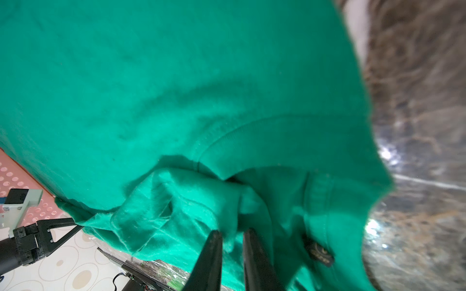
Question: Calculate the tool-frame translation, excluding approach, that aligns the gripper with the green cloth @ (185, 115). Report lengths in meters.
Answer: left: 0.023 m and up: 0.065 m

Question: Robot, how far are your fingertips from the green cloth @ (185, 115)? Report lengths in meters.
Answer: 0.070 m

